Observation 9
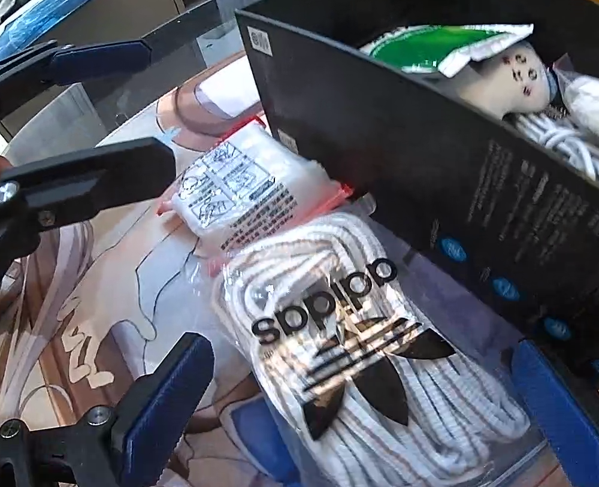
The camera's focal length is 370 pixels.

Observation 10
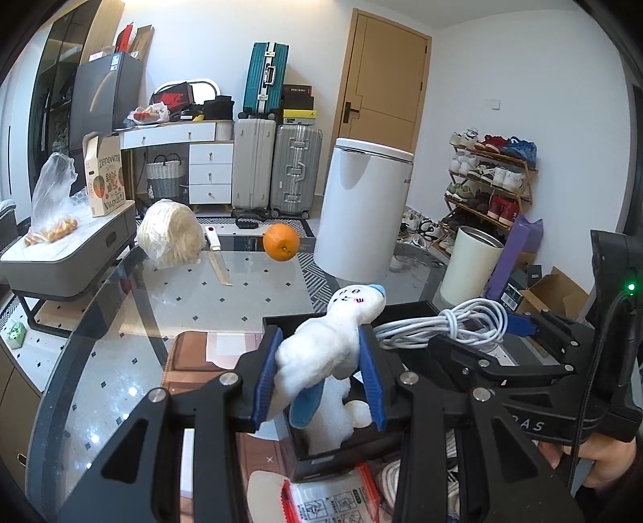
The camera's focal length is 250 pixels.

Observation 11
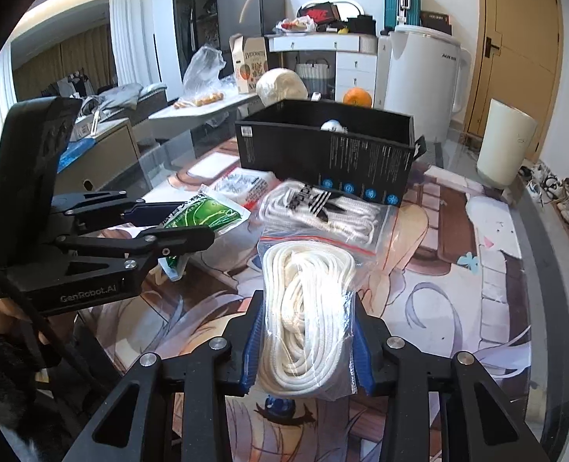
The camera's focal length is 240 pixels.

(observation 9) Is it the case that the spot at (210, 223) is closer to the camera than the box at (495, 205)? no
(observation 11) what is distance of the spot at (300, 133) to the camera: 20.3 centimeters from the camera.
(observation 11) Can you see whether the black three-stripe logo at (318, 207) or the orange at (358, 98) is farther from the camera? Farther: the orange
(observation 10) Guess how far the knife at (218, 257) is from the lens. I'd say 40.3 centimeters.
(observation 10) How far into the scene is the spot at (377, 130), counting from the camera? I'd say 214.2 centimeters.
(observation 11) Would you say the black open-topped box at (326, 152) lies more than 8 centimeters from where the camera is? yes
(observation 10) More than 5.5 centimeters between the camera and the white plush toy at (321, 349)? yes
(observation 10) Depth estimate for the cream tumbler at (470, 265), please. Maybe 32.6 centimeters.
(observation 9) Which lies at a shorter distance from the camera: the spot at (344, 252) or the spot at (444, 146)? Closer: the spot at (444, 146)
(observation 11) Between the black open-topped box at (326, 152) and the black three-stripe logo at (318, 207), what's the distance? roughly 5.5 centimeters
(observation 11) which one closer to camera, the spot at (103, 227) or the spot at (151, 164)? The spot at (103, 227) is closer.
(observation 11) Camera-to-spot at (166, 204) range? Somewhere near 17.5 centimeters.
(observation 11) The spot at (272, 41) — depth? Close to 167.1 centimeters.
